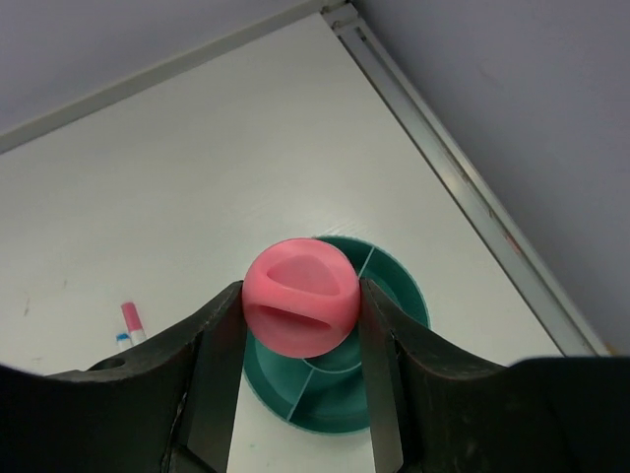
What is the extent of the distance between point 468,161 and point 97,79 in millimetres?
458

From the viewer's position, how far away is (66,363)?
0.38m

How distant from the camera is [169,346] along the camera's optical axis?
0.282 ft

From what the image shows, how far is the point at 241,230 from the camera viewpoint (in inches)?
16.32

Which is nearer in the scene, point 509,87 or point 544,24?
point 544,24

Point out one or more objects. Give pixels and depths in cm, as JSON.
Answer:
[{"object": "pink-capped tube", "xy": [132, 317], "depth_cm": 38.3}]

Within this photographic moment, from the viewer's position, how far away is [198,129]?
1.483ft

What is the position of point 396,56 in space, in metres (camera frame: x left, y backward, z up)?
(-0.105, -0.513, 0.242)

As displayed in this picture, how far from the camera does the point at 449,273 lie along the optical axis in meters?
0.40

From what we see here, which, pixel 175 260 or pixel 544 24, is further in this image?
pixel 175 260

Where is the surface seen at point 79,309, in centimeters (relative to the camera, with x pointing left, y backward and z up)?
(24.1, -39.0, -7.2)

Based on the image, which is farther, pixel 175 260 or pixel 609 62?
pixel 175 260

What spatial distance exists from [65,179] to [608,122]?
1.726 ft

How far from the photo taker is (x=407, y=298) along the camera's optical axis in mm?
313

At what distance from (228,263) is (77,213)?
0.18 metres

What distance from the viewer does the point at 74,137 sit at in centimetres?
45.0

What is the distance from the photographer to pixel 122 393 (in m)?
0.05

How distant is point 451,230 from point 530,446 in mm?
400
